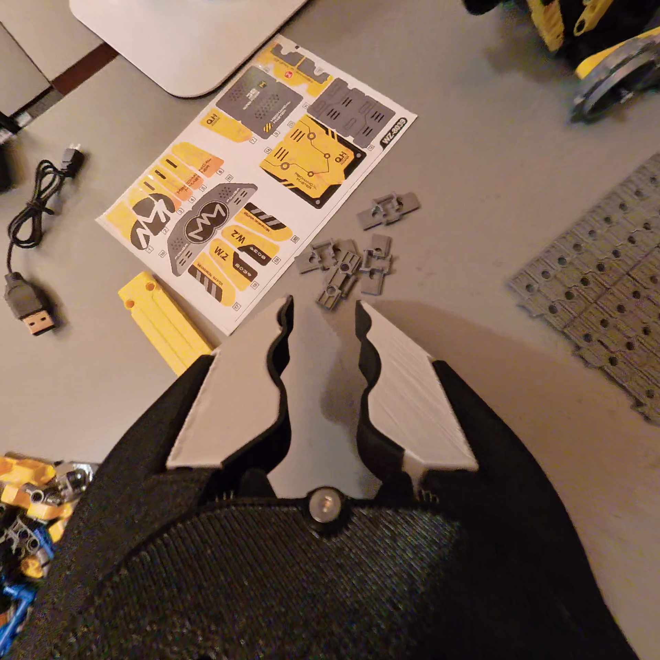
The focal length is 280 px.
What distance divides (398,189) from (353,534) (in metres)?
0.187

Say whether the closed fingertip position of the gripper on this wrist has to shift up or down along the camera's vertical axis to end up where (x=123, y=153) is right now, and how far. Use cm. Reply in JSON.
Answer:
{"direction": "up", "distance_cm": 11.3}

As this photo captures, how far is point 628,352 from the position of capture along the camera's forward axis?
0.477 ft

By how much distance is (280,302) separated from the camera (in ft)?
0.418

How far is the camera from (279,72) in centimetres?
20.1

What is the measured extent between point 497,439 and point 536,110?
224 millimetres

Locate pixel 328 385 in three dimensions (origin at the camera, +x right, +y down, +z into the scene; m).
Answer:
(-0.001, 0.033, 0.162)

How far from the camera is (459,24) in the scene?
0.196 metres

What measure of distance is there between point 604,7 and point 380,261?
180 millimetres

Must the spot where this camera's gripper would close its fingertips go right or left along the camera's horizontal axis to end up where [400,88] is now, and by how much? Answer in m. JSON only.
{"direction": "right", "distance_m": 0.049}

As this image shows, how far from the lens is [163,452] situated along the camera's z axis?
65 mm

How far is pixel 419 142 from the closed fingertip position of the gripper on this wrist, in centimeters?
12.8

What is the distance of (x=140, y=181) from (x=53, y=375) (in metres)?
0.141

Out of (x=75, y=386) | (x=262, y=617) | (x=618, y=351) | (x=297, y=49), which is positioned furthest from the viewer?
(x=297, y=49)

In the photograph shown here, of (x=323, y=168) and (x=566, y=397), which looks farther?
(x=323, y=168)

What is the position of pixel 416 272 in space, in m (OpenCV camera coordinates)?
(0.053, -0.035, 0.169)

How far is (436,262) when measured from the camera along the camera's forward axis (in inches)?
6.67

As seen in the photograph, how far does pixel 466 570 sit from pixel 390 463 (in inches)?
1.06

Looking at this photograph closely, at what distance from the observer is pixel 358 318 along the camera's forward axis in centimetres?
13.0

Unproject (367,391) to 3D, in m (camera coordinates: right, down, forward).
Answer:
(0.011, 0.018, 0.082)

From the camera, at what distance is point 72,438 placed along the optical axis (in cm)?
16.8

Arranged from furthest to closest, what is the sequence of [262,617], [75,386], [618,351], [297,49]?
[297,49]
[75,386]
[618,351]
[262,617]

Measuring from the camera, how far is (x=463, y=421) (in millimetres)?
73

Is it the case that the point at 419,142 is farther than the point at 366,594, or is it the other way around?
the point at 419,142

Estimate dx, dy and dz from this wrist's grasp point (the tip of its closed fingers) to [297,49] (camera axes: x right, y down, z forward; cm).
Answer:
(-2.4, -19.1, 5.0)

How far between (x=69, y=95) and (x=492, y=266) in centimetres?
33.1

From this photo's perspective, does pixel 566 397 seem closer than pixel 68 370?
Yes
